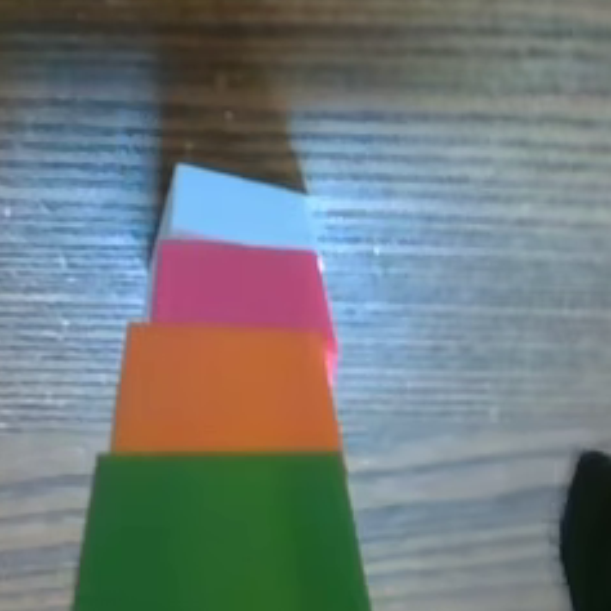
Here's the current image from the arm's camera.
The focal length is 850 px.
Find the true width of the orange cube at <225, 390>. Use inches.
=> Close to 1.0 in.
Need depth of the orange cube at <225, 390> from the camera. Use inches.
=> 3.9 in.
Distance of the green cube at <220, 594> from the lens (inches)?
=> Around 3.0 in.
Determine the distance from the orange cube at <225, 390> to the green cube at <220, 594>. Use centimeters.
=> Approximately 2.7 cm.
